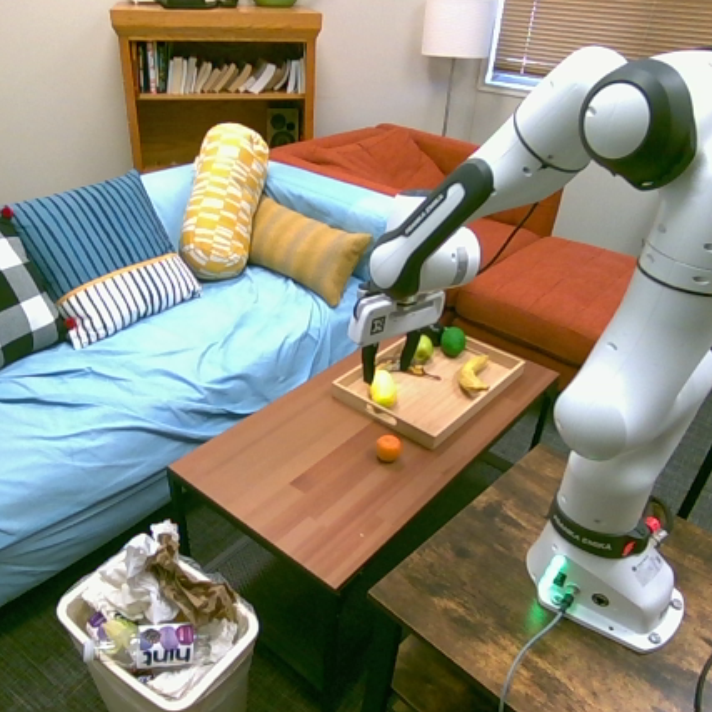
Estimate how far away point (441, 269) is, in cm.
96.6
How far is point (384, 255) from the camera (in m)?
0.95
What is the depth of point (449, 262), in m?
0.97
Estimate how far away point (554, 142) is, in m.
0.76
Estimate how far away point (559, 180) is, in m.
0.80
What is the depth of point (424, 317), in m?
1.19
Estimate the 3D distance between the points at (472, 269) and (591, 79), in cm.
33.6
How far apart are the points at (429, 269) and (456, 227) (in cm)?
9.5
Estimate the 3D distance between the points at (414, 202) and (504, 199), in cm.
21.2
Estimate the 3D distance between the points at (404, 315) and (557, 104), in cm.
47.1
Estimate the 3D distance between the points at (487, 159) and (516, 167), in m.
0.04
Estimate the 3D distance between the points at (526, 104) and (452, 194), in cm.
13.1
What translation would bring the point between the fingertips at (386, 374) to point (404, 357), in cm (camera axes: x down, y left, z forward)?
-3.2, -3.5, 0.6
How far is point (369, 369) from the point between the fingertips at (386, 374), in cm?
6.1
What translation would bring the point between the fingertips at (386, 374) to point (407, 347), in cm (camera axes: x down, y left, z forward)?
-5.0, -3.9, -1.0
